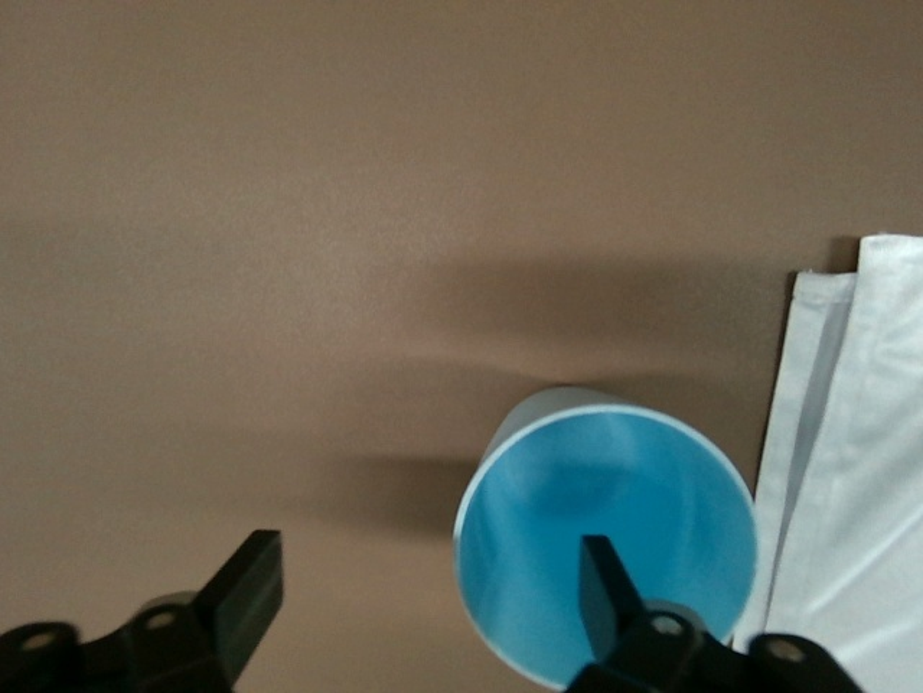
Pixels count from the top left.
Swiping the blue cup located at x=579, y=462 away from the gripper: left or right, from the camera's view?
right
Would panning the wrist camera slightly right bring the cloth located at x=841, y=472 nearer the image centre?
yes
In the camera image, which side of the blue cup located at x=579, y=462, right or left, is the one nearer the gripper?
left
